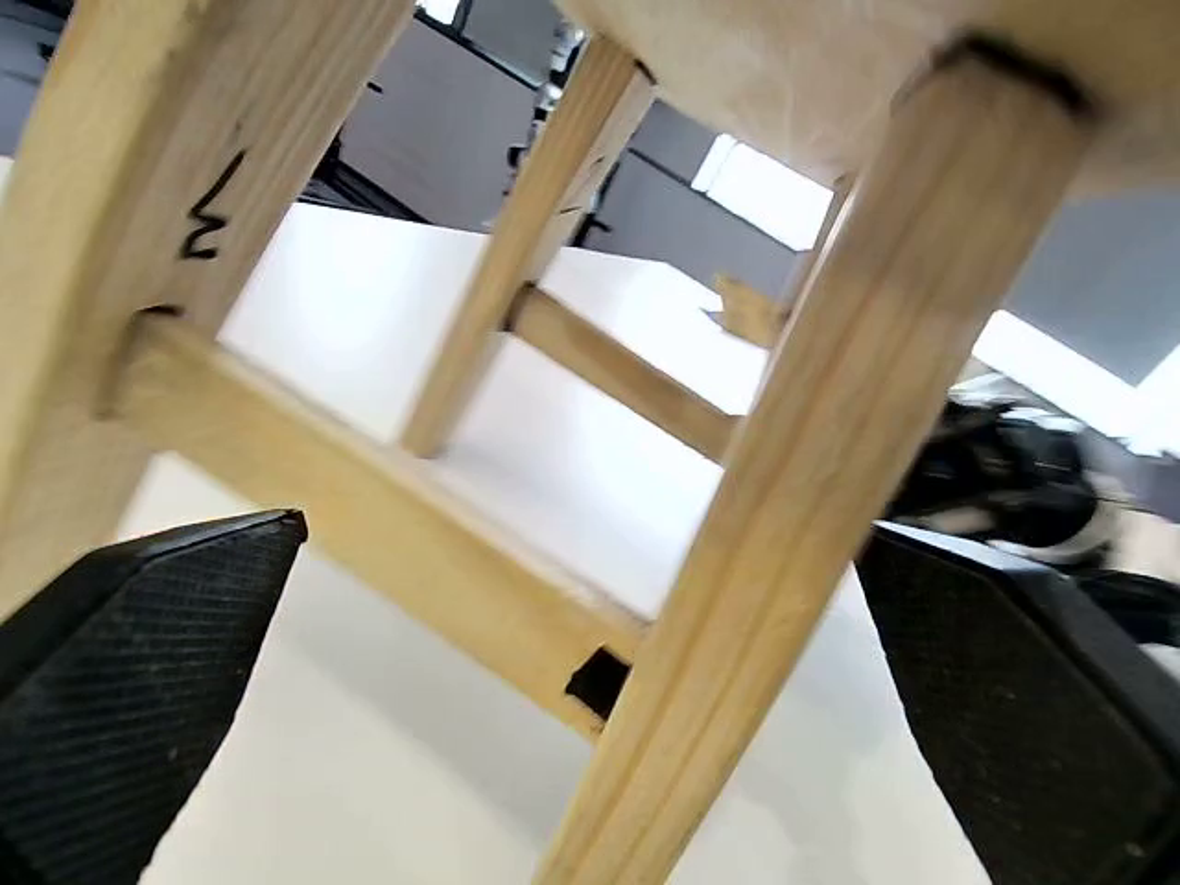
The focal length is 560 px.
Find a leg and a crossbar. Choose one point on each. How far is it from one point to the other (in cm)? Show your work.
Leg: pixel (828, 460), depth ≈ 7.4 cm
Crossbar: pixel (369, 533), depth ≈ 10.9 cm
Offset across the image ≈ 7.5 cm
Depth offset = 10.9 - 7.4 = 3.5 cm
Straight-line distance = sqrt(offset across the image^2 + depth offset^2) = sqrt(7.5^2 + 3.5^2) = 8.3 cm
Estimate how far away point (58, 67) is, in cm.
8.7
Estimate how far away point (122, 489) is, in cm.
11.7
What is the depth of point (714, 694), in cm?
9.2
